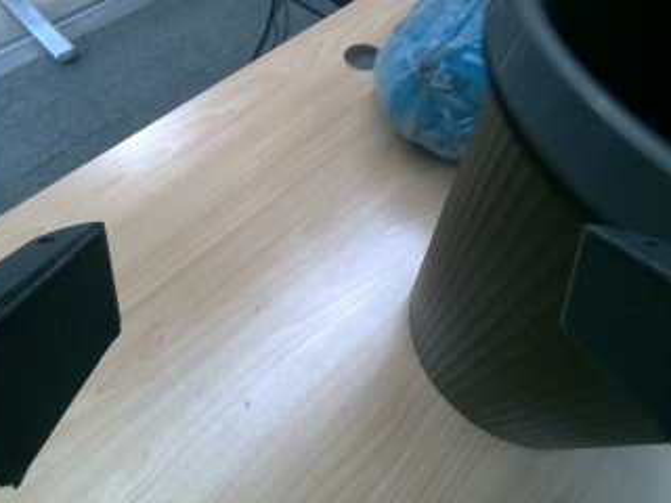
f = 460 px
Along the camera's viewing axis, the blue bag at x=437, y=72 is 38.0 cm out.
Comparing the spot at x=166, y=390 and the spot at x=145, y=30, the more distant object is the spot at x=145, y=30.
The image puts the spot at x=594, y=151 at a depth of 12.4 cm.
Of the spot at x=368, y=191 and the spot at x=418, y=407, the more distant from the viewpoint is the spot at x=368, y=191.
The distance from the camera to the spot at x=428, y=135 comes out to 42.8 cm.
